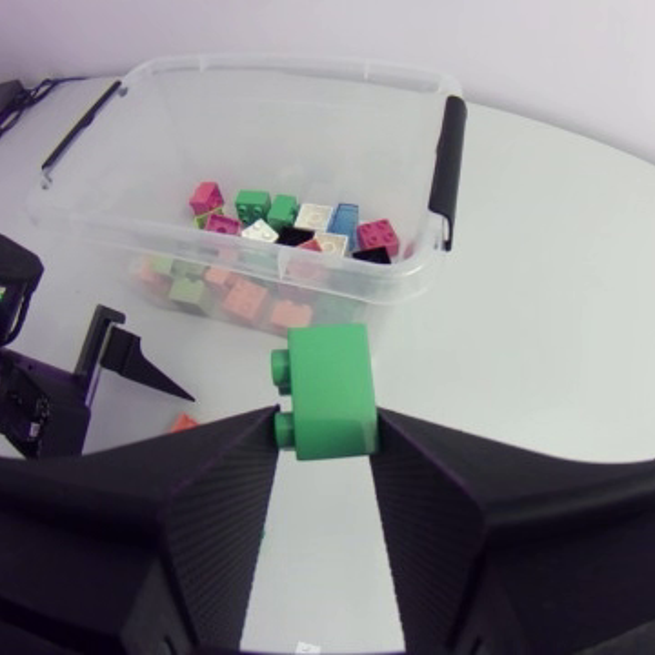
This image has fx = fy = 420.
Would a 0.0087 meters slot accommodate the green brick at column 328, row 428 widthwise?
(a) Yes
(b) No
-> b
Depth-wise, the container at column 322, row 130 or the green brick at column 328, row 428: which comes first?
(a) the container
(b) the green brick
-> b
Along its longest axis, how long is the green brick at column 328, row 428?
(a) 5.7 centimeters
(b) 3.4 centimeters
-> b
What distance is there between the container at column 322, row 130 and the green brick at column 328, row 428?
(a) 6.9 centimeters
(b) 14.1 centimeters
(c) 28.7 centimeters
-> c
